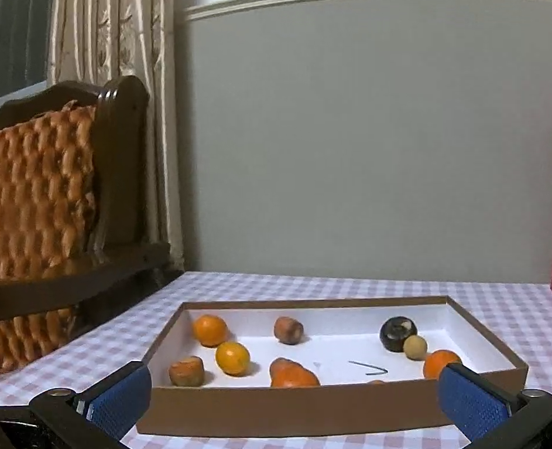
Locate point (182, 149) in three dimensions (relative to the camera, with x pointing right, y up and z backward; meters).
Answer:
(-0.195, 0.158, -0.897)

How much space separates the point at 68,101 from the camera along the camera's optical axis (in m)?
0.83

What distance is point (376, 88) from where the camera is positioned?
75.7cm

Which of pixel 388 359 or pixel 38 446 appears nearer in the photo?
pixel 38 446

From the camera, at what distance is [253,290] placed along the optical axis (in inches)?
28.32

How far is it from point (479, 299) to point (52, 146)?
81.8 centimetres

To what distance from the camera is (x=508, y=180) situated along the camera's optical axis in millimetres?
701

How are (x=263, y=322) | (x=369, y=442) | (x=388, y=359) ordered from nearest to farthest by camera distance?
(x=369, y=442) → (x=388, y=359) → (x=263, y=322)

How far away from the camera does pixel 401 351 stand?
17.75 inches

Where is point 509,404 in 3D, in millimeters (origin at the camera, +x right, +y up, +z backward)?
(57, -43, -89)

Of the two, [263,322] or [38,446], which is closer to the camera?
[38,446]

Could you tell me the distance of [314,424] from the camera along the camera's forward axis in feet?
1.01

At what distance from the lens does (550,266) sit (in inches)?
27.20

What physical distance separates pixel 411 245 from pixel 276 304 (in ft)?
1.20

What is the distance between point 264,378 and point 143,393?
306 millimetres

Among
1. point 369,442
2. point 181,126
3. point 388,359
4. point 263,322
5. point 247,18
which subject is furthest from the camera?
point 181,126

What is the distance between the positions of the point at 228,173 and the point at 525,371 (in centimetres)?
68.2

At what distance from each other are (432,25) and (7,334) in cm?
101.3

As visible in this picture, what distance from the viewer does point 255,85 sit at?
829 millimetres

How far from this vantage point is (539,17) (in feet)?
2.09

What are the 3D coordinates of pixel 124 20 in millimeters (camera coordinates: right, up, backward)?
(-325, 439, -828)

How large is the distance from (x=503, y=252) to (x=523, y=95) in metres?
0.29

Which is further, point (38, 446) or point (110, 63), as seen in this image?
point (110, 63)
